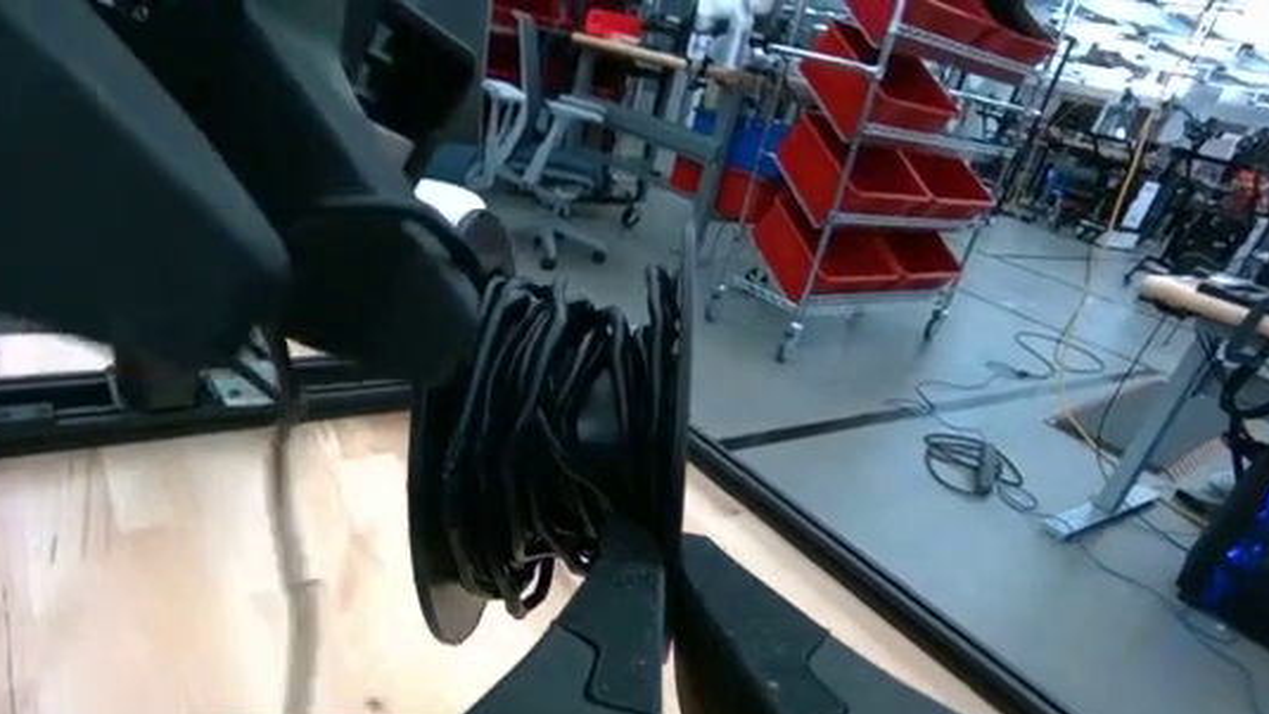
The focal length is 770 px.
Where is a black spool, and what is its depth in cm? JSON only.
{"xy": [615, 435], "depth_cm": 11.6}
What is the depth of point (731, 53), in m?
3.198
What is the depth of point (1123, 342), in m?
4.243
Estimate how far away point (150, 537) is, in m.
0.434
